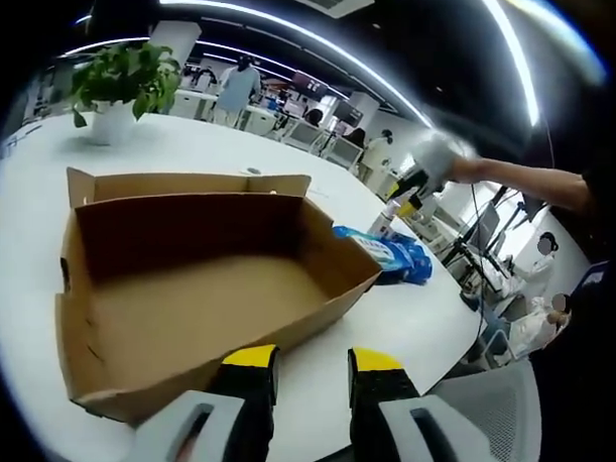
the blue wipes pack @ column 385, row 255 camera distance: 39cm.
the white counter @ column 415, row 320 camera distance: 33cm.
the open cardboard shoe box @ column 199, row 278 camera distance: 21cm.
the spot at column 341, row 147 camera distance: 286cm.
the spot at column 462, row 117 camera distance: 283cm.
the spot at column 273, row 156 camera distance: 77cm.
